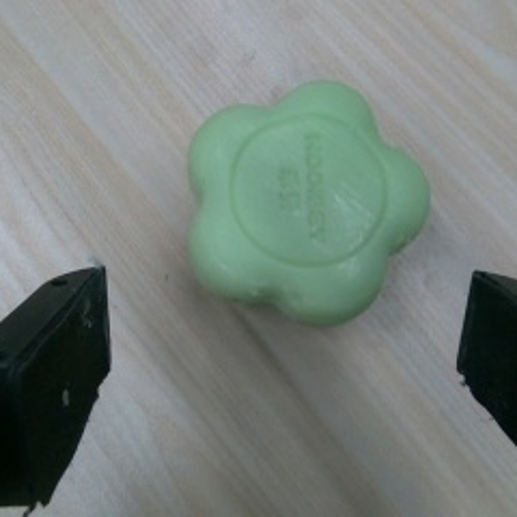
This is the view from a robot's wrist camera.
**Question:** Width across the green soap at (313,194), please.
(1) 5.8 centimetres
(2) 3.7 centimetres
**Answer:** 1

